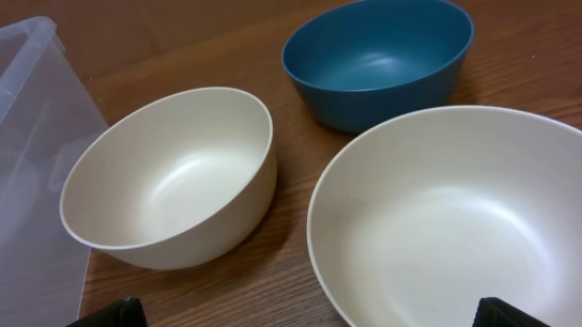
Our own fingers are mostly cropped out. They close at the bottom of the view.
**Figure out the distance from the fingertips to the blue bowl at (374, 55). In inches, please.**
13.9

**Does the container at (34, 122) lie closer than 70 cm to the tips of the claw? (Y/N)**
Y

